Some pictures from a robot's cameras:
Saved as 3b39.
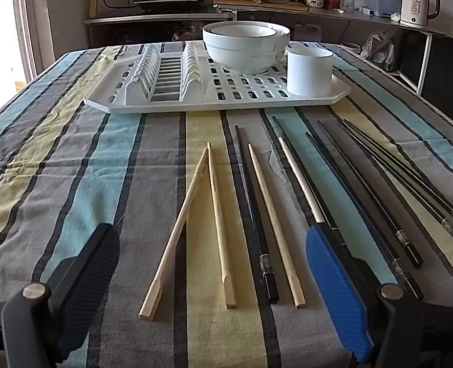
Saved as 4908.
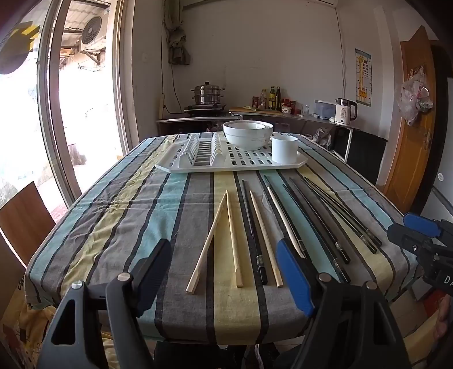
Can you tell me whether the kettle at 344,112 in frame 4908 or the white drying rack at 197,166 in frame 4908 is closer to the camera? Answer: white drying rack
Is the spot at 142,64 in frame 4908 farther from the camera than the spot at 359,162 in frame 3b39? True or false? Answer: True.
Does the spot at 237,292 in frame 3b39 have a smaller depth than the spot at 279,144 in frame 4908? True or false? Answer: True.
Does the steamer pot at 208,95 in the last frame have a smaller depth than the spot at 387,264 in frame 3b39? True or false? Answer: False.
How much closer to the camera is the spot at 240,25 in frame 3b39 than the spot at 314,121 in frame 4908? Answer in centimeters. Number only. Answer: 72.0
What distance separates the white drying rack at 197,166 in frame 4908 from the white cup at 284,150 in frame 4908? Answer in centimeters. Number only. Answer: 21.2
